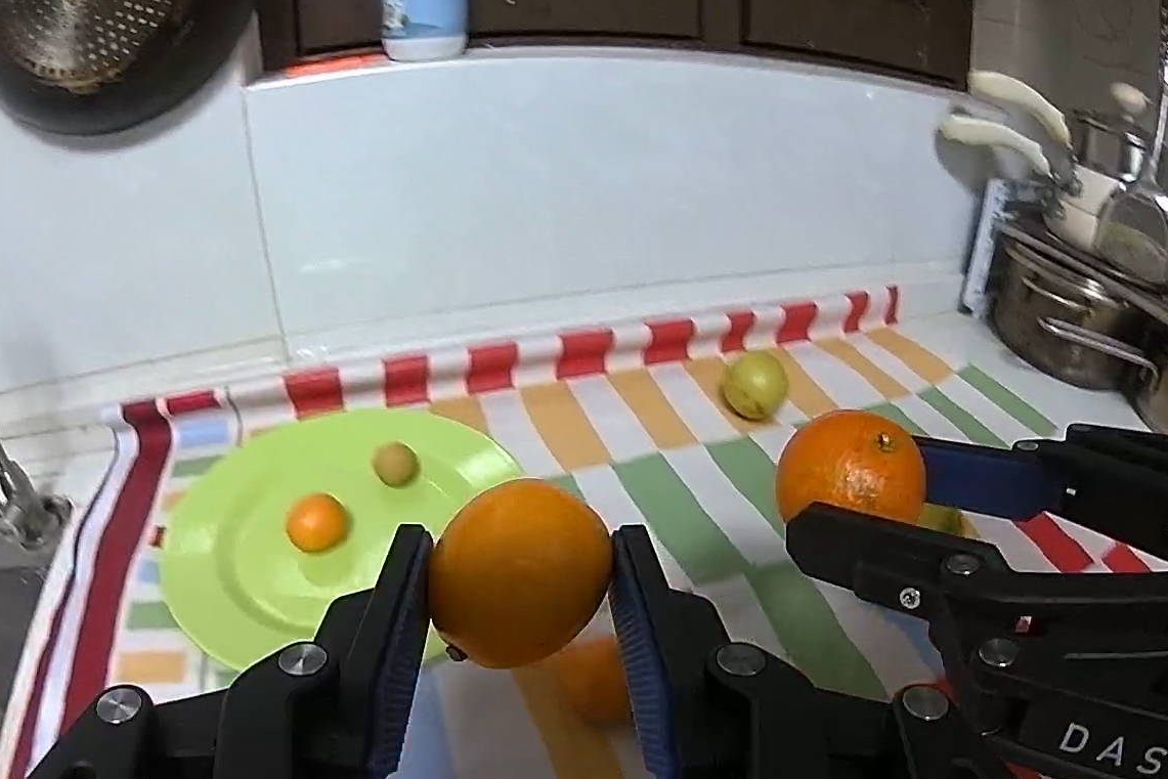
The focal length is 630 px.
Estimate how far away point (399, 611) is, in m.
0.093
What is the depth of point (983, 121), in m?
0.461
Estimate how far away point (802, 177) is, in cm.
49.7
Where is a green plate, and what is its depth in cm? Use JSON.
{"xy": [240, 590], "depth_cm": 30.9}
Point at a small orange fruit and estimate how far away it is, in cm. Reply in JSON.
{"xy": [524, 562], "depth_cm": 10.7}
